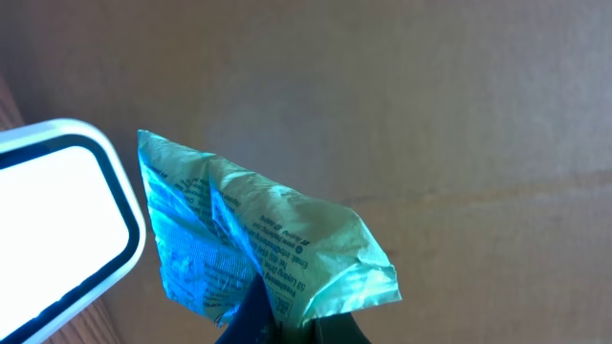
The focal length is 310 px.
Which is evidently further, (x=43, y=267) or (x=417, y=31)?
(x=417, y=31)

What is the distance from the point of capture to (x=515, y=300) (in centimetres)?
22.6

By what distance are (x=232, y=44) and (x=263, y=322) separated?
18.8cm

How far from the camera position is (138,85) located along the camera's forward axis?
0.220 meters

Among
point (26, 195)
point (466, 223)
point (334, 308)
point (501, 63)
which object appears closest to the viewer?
point (334, 308)

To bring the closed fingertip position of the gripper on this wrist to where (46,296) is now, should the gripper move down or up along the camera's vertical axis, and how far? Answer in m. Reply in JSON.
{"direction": "down", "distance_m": 0.020}

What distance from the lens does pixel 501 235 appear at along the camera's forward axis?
0.215 meters

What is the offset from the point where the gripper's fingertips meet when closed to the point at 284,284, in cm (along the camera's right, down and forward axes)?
(-0.4, -0.8, -2.3)

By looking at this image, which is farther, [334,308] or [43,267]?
[43,267]

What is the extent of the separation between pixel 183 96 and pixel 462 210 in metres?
0.210

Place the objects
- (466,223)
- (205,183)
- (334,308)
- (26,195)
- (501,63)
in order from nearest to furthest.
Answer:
(334,308) < (205,183) < (26,195) < (501,63) < (466,223)

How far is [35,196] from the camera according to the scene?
0.132 metres

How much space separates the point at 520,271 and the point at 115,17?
335 mm

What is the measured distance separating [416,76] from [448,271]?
0.464ft

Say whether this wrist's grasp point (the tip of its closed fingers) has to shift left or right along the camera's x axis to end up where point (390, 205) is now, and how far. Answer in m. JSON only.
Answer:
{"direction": "right", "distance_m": 0.062}

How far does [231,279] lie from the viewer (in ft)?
0.327

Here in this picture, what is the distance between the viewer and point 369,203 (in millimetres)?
220

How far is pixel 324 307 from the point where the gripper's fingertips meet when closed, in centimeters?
2.9

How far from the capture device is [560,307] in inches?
8.81

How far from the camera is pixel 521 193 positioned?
0.676 feet

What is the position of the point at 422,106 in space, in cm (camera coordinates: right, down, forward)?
(7.7, -4.2, 20.0)

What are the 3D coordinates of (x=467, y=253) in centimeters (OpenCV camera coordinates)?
(11.8, 6.0, 22.1)

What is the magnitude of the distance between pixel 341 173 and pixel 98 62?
0.626 feet

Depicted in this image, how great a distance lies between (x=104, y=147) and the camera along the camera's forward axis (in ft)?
0.514

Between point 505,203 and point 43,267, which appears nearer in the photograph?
point 43,267

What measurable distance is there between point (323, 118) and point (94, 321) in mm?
230

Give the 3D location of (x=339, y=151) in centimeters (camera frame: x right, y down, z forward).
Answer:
(2.5, -1.3, 21.4)
